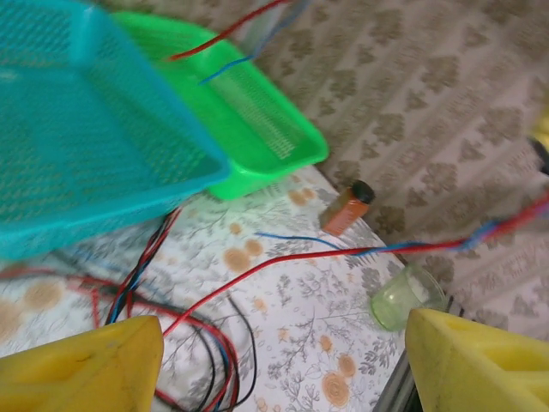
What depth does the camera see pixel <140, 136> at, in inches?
I'd say 18.2 inches.
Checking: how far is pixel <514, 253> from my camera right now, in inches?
24.1 inches from the camera.
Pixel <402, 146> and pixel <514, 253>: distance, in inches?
Around 11.3 inches.
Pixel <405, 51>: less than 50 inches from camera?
Yep.
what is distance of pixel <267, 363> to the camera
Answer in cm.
Roughly 38.1 centimetres from the viewpoint.
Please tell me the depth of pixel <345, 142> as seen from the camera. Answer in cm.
I'd say 75.5 centimetres.
